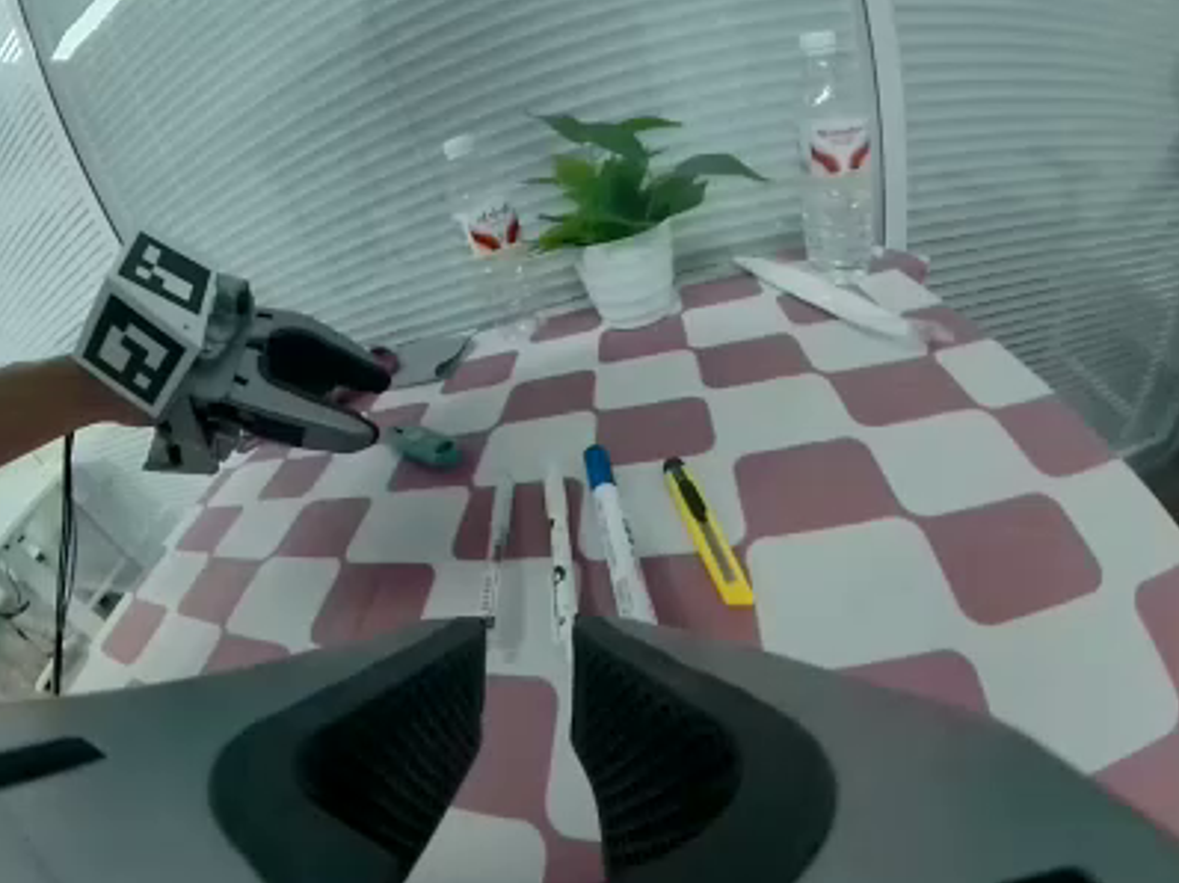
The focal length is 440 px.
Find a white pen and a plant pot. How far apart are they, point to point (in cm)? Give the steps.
White pen: pixel (555, 484), depth ~ 28.7 cm
Plant pot: pixel (629, 274), depth ~ 40.5 cm
Offset across the image ~ 18.8 cm
Depth offset = 40.5 - 28.7 = 11.8 cm
Total distance = sqrt(offset across the image**2 + depth offset**2) = sqrt(18.8**2 + 11.8**2) = 22.2 cm
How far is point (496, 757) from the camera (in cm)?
16.5
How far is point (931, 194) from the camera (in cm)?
42.7
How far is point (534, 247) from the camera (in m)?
0.42
